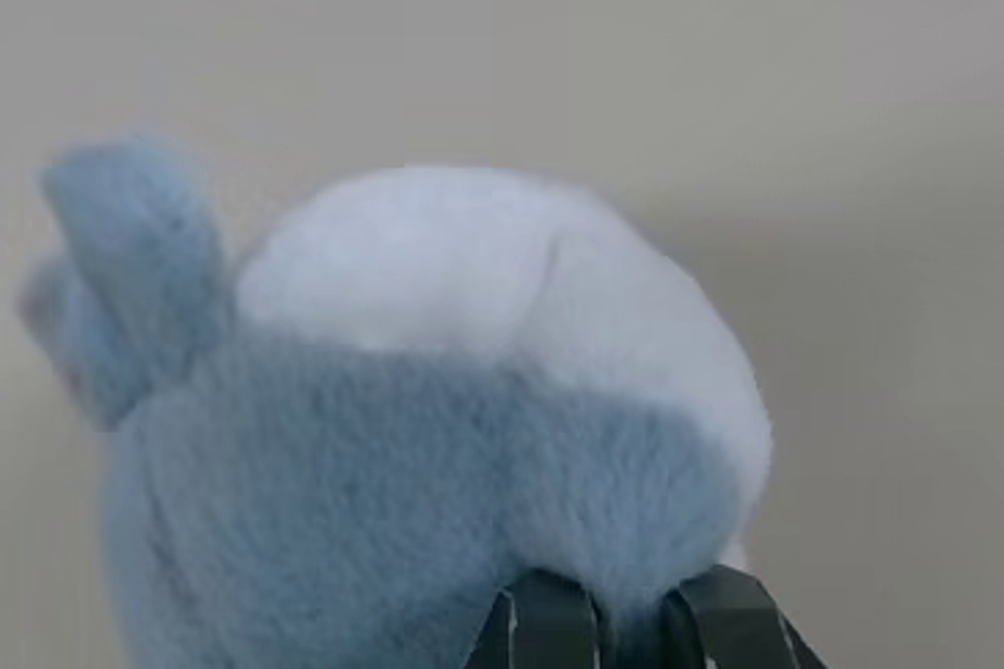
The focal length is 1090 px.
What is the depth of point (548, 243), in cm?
10.4
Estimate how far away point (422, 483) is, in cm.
9.2
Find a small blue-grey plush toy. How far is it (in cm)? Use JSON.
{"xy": [452, 386], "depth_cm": 9.3}
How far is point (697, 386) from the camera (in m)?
0.093
